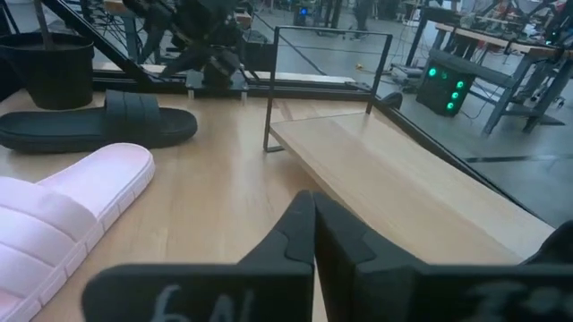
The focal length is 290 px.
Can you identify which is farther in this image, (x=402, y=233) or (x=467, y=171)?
(x=467, y=171)

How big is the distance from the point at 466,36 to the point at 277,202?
11.986 ft

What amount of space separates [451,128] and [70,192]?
3190mm

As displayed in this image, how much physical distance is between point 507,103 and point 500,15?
97.0 centimetres

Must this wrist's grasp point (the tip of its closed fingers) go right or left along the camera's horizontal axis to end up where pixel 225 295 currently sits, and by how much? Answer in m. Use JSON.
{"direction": "left", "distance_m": 0.018}

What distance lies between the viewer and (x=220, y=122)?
50.7 centimetres

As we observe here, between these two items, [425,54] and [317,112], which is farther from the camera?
[425,54]

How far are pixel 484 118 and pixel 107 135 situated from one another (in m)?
3.594

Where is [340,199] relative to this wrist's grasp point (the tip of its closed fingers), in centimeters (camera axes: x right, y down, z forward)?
(4.9, 2.5, 20.8)

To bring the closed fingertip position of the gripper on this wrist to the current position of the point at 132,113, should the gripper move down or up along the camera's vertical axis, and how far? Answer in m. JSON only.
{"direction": "up", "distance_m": 0.081}

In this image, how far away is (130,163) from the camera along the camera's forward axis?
0.327 meters

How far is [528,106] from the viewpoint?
3.017 m

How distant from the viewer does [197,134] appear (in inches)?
18.25

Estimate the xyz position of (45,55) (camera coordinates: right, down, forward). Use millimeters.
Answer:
(-350, -153, 420)

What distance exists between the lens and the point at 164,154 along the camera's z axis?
0.406m

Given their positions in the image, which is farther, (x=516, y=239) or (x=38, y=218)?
(x=516, y=239)

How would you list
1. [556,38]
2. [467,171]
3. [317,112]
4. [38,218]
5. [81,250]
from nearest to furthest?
[38,218] → [81,250] → [467,171] → [317,112] → [556,38]

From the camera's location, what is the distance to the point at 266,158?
434 mm

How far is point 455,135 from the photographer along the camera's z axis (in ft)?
8.939

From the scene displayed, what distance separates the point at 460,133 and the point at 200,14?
2.971 meters

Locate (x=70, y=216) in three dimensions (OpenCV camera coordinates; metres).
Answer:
(-0.171, 0.045, 0.229)

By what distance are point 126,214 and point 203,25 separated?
0.932ft

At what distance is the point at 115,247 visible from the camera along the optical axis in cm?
27.0

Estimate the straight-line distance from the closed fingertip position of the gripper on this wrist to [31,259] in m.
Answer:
0.216

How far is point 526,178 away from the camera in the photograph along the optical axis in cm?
221.4

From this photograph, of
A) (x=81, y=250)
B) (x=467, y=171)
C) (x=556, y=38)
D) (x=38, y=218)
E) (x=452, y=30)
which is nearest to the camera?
(x=38, y=218)

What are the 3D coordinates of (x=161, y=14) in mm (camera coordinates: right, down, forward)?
(-174, -203, 405)
